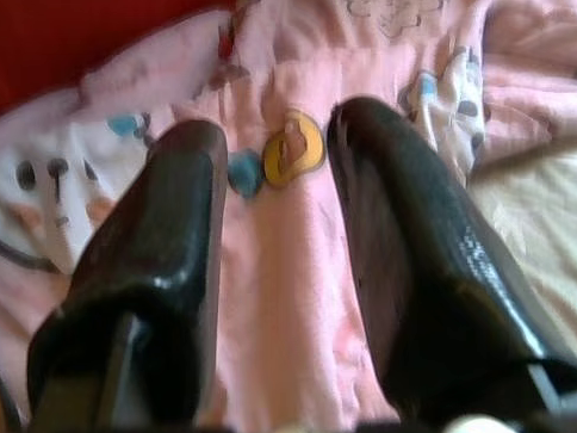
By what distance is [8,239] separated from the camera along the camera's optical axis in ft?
1.175

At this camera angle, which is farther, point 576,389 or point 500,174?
point 500,174

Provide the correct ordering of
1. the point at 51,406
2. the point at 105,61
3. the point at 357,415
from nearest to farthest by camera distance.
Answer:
the point at 51,406
the point at 357,415
the point at 105,61

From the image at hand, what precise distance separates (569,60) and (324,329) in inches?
15.99

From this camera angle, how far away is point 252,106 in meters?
0.429

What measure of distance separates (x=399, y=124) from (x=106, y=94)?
1.396ft

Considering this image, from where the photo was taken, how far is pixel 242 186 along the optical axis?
39.5 cm

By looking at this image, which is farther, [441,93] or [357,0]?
[357,0]

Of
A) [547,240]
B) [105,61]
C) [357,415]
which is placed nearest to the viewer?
[357,415]

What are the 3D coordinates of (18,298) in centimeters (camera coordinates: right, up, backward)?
(-20.0, -6.1, -34.6)

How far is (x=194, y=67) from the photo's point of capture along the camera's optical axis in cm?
51.9

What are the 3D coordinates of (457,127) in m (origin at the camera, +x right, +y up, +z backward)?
(0.147, 0.078, -0.415)

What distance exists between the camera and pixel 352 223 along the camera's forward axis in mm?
96

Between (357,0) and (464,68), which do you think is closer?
(464,68)

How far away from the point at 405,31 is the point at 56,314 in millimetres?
579

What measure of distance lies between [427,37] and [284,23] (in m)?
0.177

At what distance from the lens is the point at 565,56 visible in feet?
1.651

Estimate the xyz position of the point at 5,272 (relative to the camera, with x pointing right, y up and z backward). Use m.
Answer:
(-0.213, -0.042, -0.351)

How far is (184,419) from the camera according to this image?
84 millimetres

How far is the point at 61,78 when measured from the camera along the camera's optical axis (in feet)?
1.631

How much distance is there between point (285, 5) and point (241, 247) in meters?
0.393

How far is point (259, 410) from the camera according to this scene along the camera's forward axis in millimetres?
322

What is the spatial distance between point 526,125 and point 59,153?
1.389 ft
